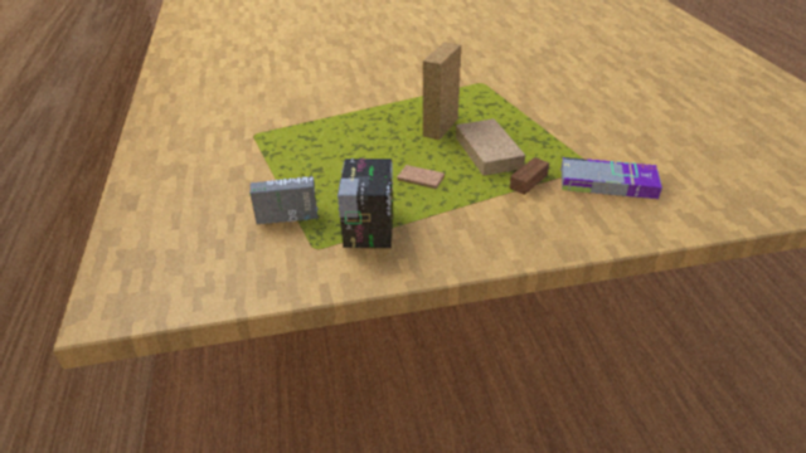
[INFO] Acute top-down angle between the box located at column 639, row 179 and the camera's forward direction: 78 degrees
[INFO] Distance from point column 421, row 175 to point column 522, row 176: 12.0 centimetres
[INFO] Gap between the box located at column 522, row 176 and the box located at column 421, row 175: 8.0 centimetres
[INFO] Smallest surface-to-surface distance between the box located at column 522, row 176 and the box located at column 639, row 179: 1.6 centimetres
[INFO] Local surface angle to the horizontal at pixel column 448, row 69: 90 degrees
